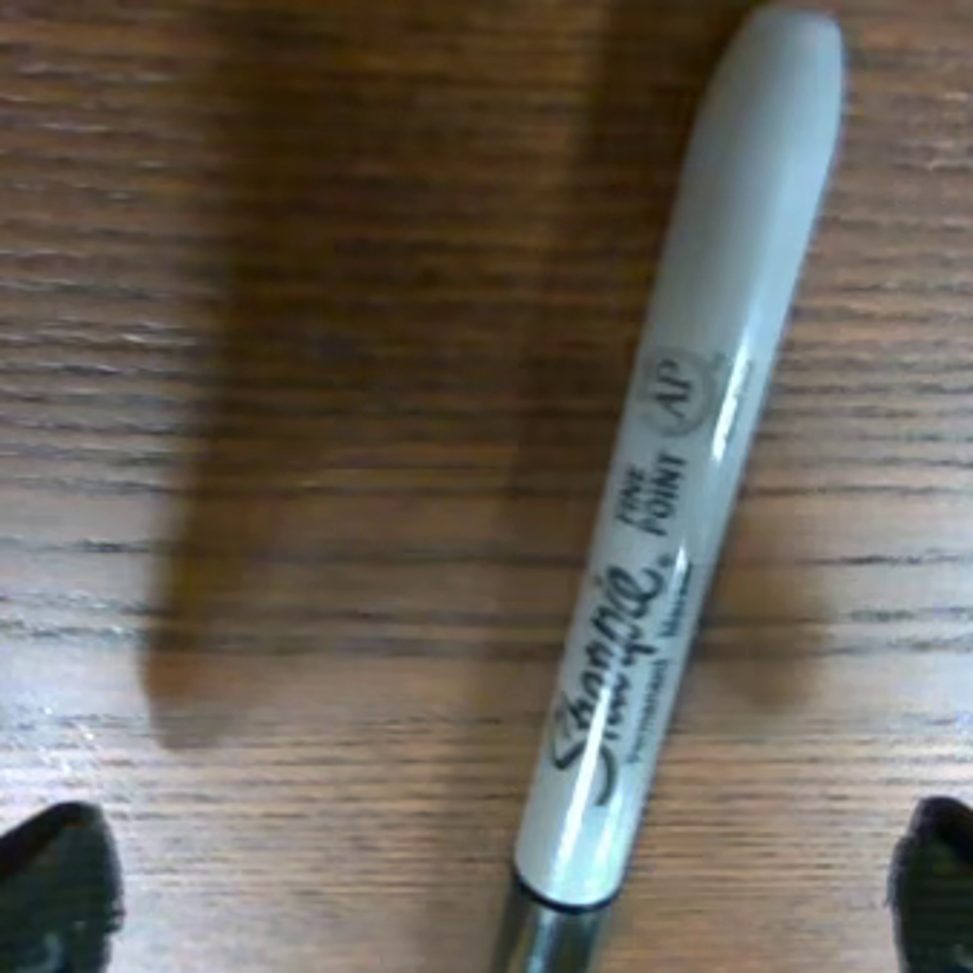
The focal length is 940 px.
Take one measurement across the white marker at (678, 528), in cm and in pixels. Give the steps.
True size ≈ 1.1 cm
Opposite edges: (603, 509), (720, 539)
Size in the image = √((720 - 603)² + (539 - 509)²) = 121 px
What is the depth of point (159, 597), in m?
0.096
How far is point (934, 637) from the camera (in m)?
0.101
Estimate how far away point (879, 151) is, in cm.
7.7
